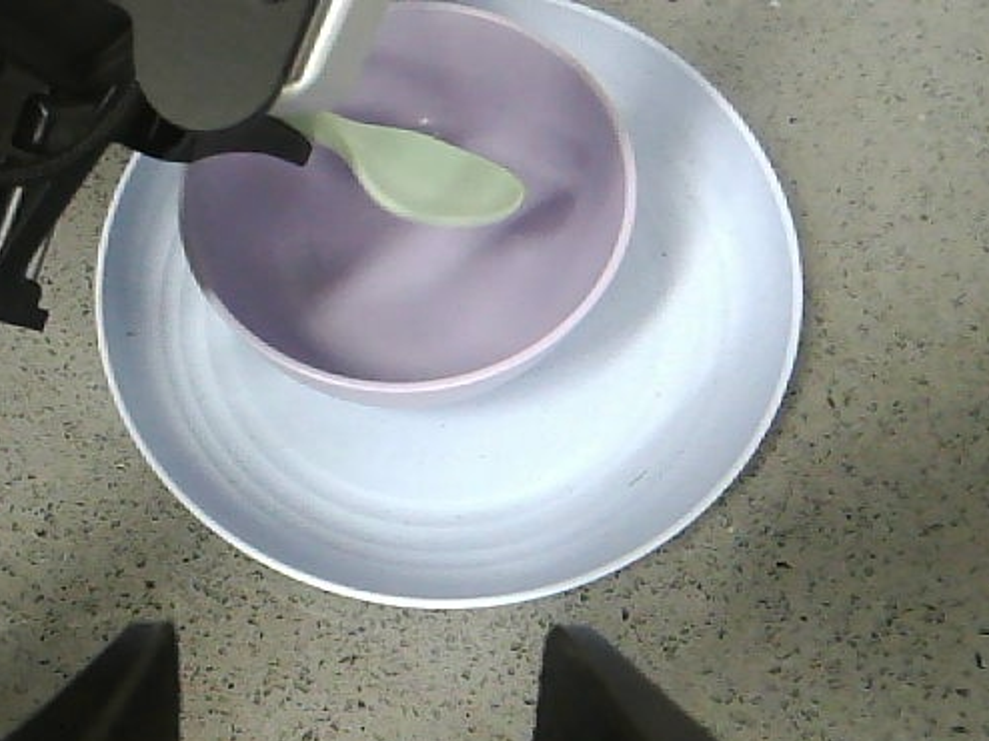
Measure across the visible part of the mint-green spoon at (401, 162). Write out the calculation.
Physical span ≈ 2.5 cm
Edge pixels: (386, 209), (412, 131)
Span in pixels = √((412 - 386)² + (209 - 131)²) = 82 px
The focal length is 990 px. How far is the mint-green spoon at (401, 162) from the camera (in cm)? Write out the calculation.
Distance = focal length · physical span / span in pixels = 990 · 2.5 / 82 = 30.2 cm
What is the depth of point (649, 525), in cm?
29.4
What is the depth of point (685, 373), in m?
0.32
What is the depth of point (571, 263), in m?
0.31
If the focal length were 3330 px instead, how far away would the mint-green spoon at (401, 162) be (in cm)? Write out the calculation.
Distance = focal length · physical span / span in pixels = 3330 · 2.5 / 82 = 101.5 cm
